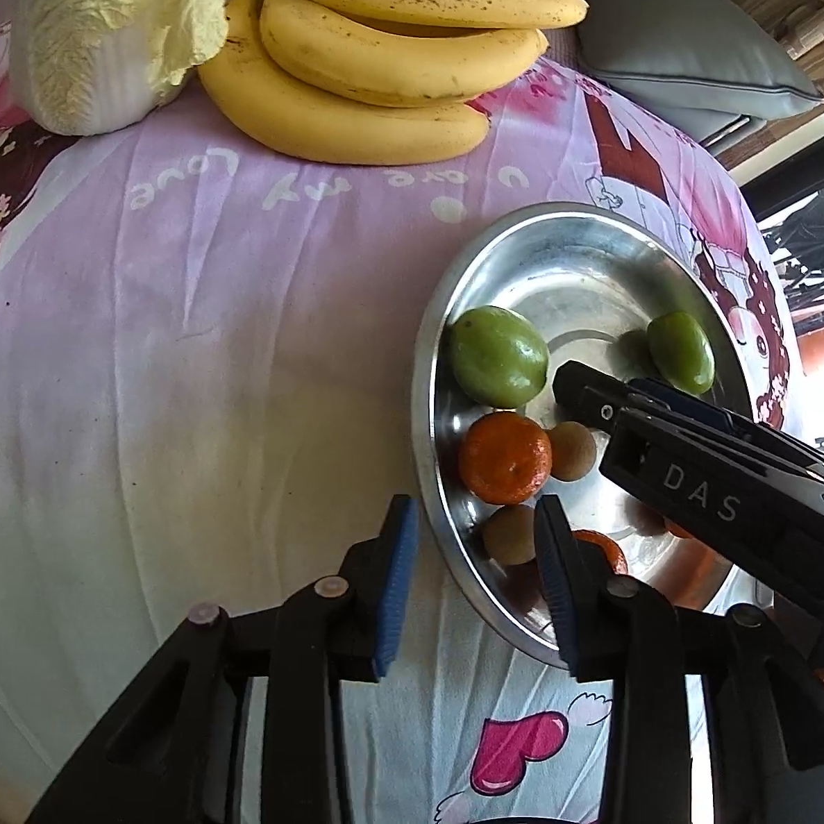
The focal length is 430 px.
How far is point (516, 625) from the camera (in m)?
0.14
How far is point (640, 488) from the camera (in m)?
0.10
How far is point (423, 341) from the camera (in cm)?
15.0
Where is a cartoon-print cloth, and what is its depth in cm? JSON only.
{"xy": [167, 321], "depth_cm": 13.5}
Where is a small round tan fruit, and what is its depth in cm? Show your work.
Location: (572, 443)
Edge pixels: (571, 421), (574, 481)
Span in pixels = √((574 - 571)² + (481 - 421)²) = 60 px
Actual span ≈ 2.7 cm
Depth = focal length · actual span / span in pixels = 430 · 2.7 / 60 = 19.4 cm
